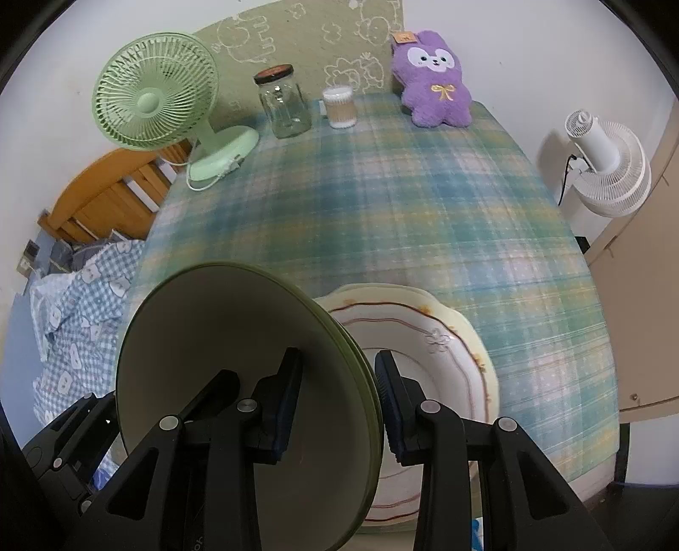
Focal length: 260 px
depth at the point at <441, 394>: 18.8 cm
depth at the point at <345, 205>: 33.2 cm
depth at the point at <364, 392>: 7.8 cm
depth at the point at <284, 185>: 37.0 cm
